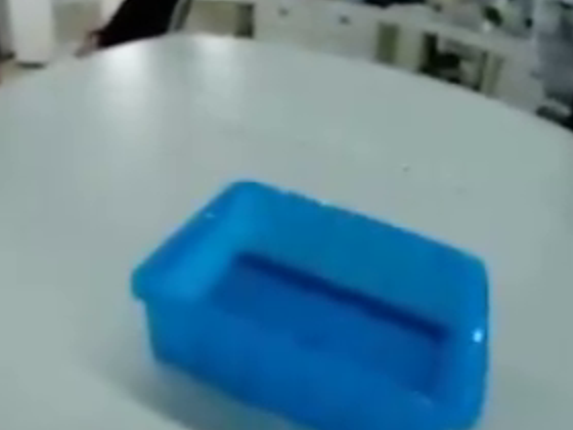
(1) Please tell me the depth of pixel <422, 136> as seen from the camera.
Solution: 0.567m
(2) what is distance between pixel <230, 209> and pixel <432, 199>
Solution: 0.234m
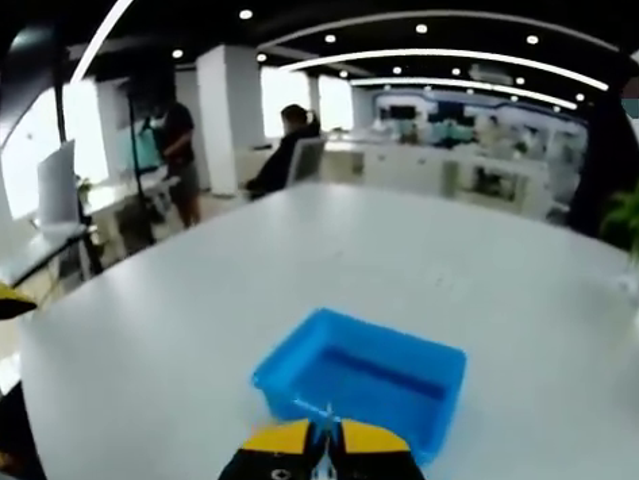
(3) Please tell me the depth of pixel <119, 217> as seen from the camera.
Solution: 2.120m
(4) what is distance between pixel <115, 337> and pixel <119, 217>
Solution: 2.330m
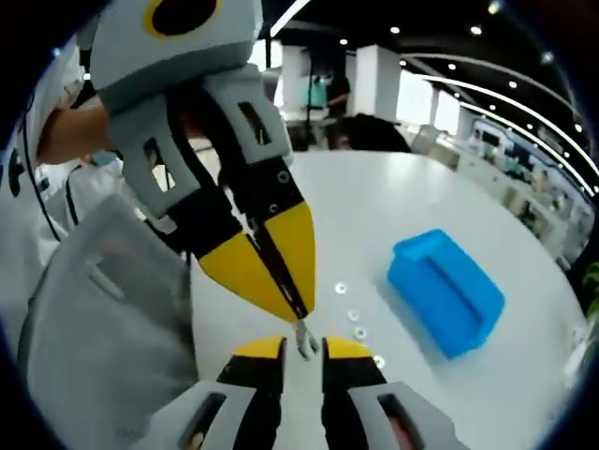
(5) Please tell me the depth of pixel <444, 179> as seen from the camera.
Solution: 0.642m
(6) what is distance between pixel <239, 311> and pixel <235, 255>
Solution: 0.171m
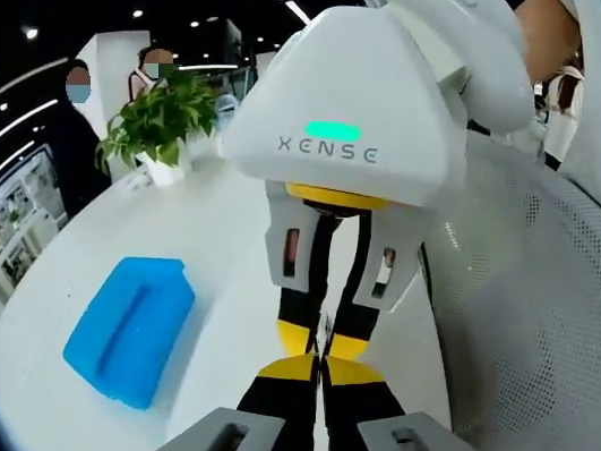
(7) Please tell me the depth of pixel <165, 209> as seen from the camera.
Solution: 0.492m
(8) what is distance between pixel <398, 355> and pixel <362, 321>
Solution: 0.095m
